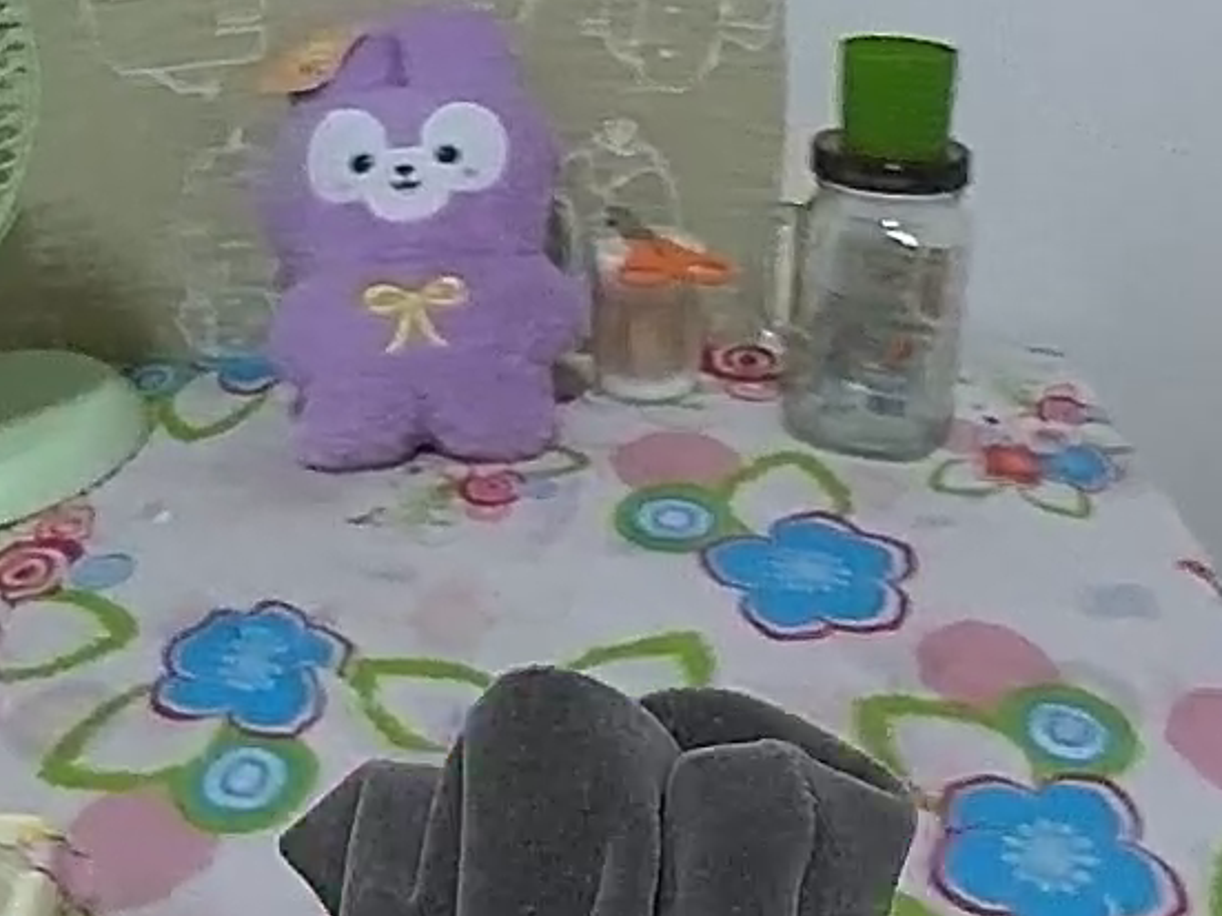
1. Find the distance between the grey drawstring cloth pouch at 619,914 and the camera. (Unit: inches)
3.8in or so.
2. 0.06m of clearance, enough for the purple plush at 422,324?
Nope.
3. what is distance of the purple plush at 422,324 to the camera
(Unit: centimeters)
Depth: 58.9cm.
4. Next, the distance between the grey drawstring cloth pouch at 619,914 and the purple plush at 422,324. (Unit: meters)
Just about 0.524m.
